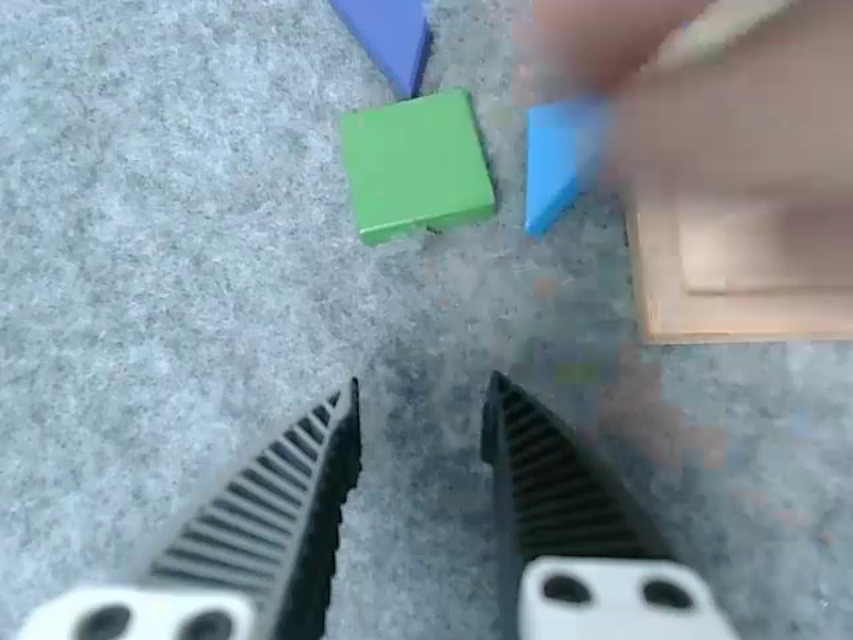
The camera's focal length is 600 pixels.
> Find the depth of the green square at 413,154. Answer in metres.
Approximately 0.155 metres.
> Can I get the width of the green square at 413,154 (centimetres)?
Around 3.5 centimetres, I'd say.
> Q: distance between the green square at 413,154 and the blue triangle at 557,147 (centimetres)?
Approximately 3.6 centimetres.
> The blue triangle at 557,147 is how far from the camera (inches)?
5.9 inches from the camera.
